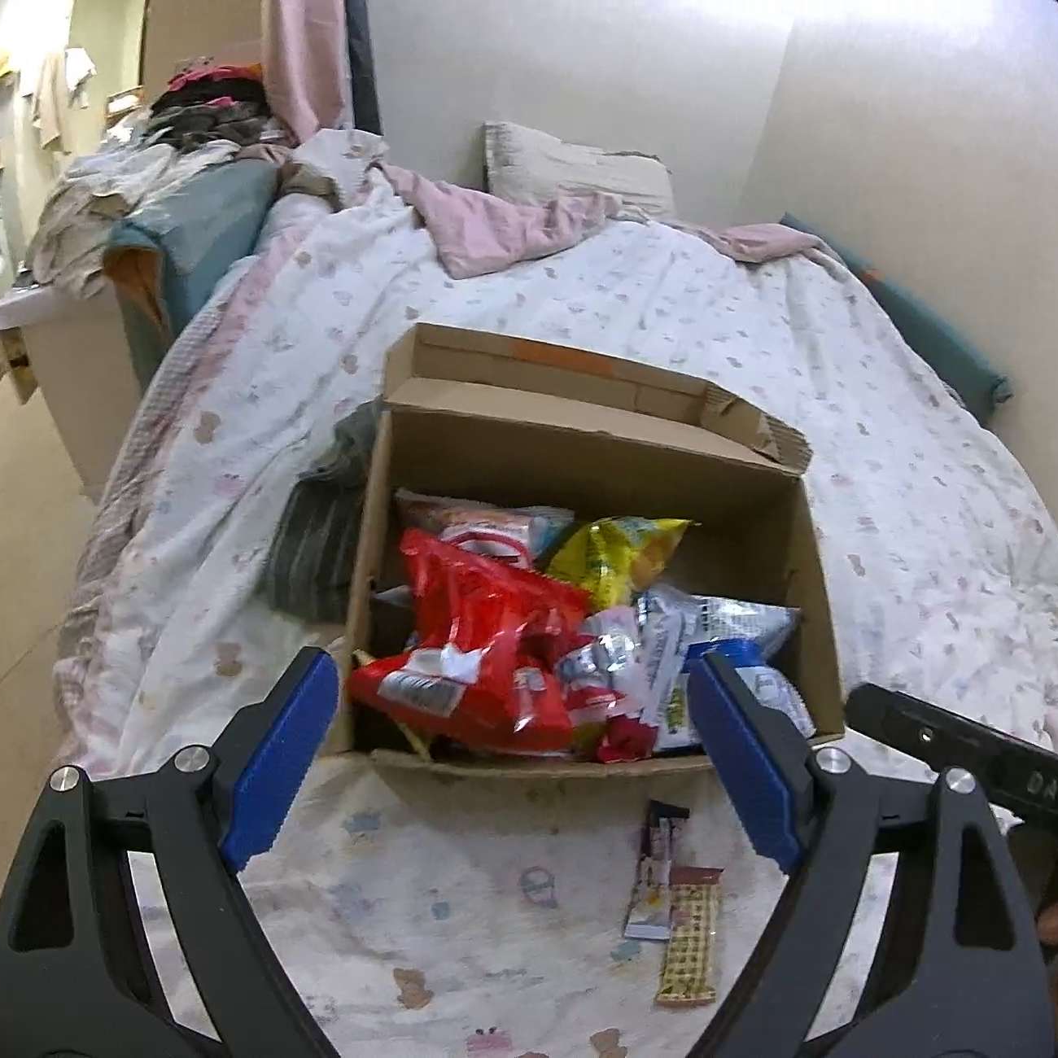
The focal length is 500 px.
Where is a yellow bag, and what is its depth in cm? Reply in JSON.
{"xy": [614, 550], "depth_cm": 29.6}
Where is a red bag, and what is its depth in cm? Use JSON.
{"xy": [476, 652], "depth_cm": 20.1}
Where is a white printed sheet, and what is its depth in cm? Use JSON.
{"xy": [753, 326], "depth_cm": 77.4}
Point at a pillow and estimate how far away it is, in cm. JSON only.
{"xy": [574, 168], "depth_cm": 122.5}
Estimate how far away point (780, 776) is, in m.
0.068
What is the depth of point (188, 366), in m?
0.374
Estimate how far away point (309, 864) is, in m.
0.208
